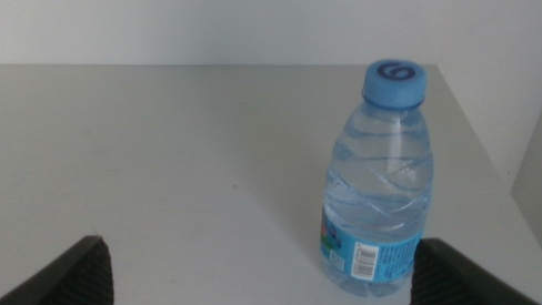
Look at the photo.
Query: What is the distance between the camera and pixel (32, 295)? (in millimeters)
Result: around 85 mm
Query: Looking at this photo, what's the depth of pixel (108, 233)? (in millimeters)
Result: around 390 mm
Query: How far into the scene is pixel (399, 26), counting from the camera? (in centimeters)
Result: around 60.0 cm
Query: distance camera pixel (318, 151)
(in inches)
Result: around 18.8 in
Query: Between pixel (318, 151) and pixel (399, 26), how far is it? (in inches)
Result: around 8.6 in
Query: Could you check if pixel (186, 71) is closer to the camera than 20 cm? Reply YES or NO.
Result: NO
